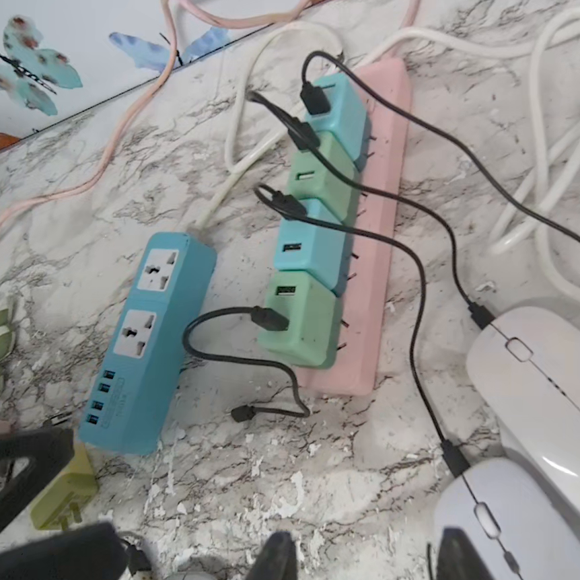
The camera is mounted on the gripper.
Is the blue power strip near (123, 415) small enough across to fit a 8.2 centimeters opening?
(A) No
(B) Yes
(B) Yes
Which one is closer to the lens, the pink power strip near (352, 376) or the blue power strip near (123, 415), in this image?
(A) the blue power strip
(B) the pink power strip
(B) the pink power strip
